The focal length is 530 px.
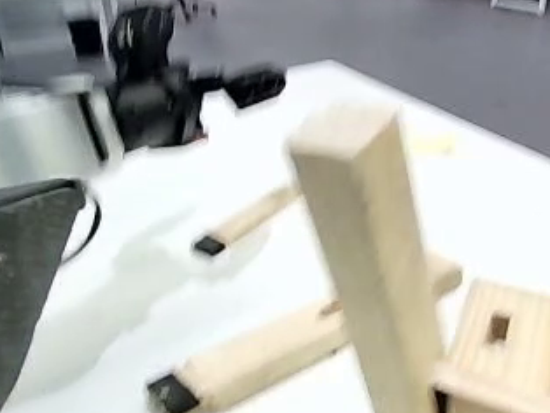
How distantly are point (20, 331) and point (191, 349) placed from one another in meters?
0.315

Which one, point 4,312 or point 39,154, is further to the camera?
point 39,154

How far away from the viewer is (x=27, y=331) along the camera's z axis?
3.75 inches

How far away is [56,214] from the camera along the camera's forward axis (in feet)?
0.330

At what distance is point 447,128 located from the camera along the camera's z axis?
0.697m

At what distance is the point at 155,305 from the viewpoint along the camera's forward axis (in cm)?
44.2

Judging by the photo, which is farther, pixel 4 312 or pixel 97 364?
pixel 97 364

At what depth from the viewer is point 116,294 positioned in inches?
17.94

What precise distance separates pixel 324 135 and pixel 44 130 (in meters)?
0.285

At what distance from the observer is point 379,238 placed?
0.405 feet

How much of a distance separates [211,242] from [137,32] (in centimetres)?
17.7

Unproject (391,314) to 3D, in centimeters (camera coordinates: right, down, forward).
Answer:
(3.1, 2.8, 13.9)

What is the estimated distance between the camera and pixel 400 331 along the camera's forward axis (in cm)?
14.4

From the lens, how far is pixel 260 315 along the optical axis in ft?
1.382

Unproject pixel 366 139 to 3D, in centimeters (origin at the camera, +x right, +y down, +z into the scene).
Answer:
(2.0, -1.5, 11.3)

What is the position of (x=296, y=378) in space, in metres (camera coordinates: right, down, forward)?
(0.016, 0.114, 0.365)

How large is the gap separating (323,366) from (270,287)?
0.094m

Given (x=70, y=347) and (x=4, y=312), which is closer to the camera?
(x=4, y=312)

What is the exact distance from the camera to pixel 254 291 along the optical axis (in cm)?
44.6

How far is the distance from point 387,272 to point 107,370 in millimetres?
306

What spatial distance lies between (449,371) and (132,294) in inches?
12.95
